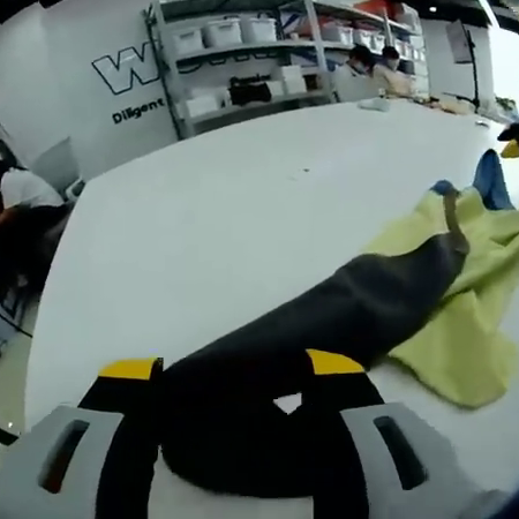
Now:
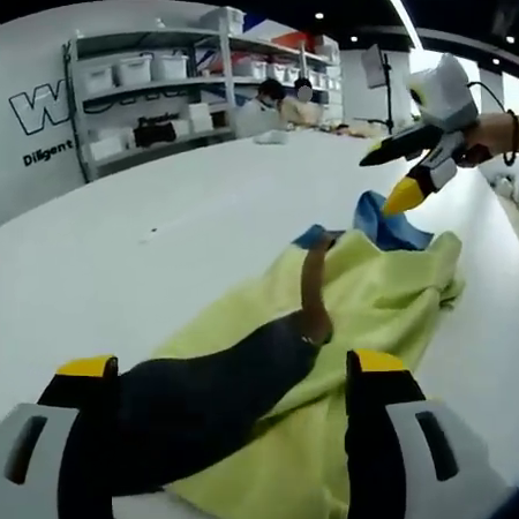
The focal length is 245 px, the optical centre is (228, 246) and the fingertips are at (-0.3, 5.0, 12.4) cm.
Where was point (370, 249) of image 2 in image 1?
[480, 206]
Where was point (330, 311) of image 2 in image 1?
[466, 236]
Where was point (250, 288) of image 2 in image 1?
[408, 219]
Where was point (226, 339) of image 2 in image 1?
[409, 246]
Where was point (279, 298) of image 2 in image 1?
[435, 222]
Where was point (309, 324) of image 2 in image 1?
[456, 241]
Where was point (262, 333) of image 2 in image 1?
[432, 241]
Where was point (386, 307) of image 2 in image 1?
[496, 242]
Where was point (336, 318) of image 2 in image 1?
[470, 241]
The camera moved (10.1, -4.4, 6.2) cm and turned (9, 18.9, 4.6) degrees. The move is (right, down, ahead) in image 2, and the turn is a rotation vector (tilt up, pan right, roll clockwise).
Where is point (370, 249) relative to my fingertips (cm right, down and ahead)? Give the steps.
In image 1: (480, 206)
Lens distortion: too large to triangulate
Depth ~ 24.6 cm
Right of the camera ~ 16.3 cm
Down from the camera ~ 0.3 cm
Offset = (right, down, depth) - fingertips = (16.3, 0.3, 24.6) - (-0.3, 5.0, 12.4) = (16.6, -4.7, 12.2) cm
Between the fingers? no
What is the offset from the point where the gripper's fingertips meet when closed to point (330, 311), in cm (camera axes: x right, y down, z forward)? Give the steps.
In image 1: (466, 236)
Lens distortion: too large to triangulate
Depth ~ 18.7 cm
Right of the camera ~ 8.5 cm
Down from the camera ~ 5.4 cm
Offset = (right, down, depth) - fingertips = (8.5, 5.4, 18.7) - (-0.3, 5.0, 12.4) = (8.8, 0.4, 6.3) cm
Between the fingers? no
